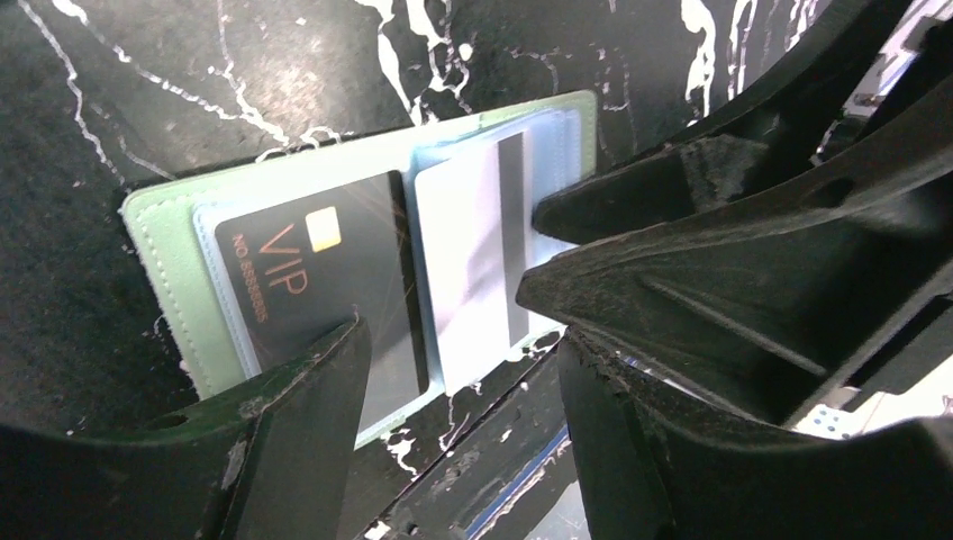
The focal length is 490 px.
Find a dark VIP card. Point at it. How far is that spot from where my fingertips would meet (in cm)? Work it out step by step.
Where the fingertips would meet: pixel (460, 332), depth ≈ 14.9 cm
Dark VIP card: pixel (316, 252), depth ≈ 13.6 cm
Forward = object depth - fingertip depth = 13.6 - 14.9 = -1.3 cm
Right of the fingertips ≈ -4.0 cm
Down from the fingertips ≈ -2.4 cm
Straight-line distance = sqrt(forward^2 + right^2 + down^2) = sqrt((-1.3)^2 + (-4.0)^2 + (-2.4)^2) = 4.8 cm
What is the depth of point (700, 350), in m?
0.138
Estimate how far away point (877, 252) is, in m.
0.109
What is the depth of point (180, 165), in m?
0.111
